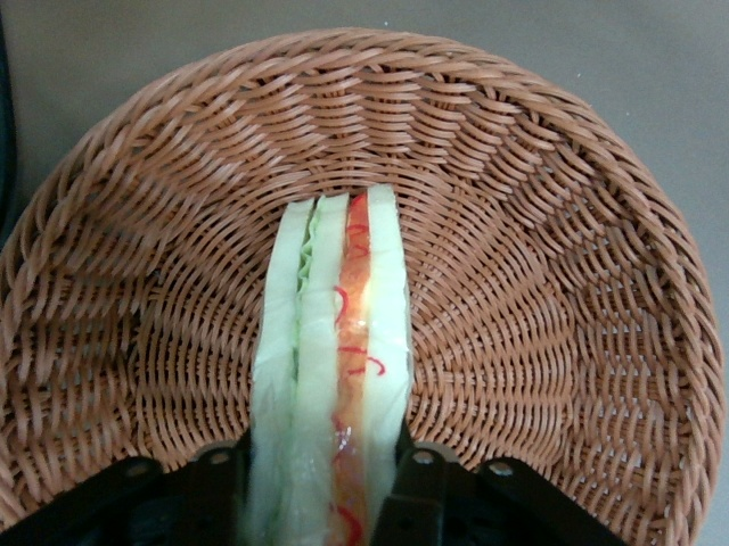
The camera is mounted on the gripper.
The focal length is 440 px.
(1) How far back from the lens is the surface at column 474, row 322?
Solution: 8.4 in
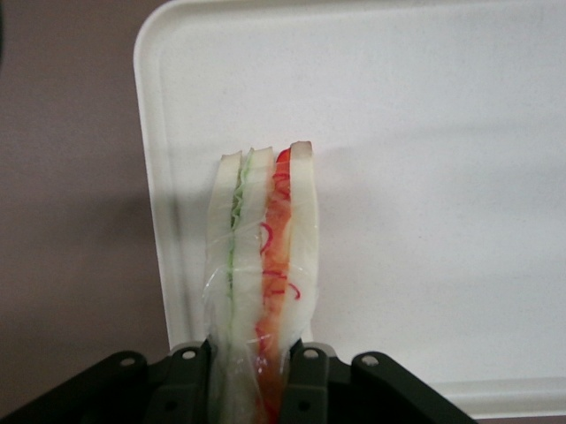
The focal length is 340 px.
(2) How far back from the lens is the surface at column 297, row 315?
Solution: 4.5 in
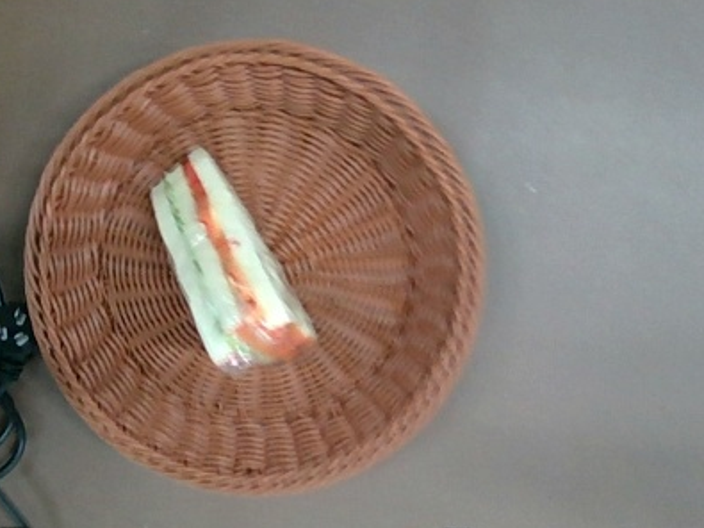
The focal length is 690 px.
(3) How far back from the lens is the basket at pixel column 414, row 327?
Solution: 19.1 in
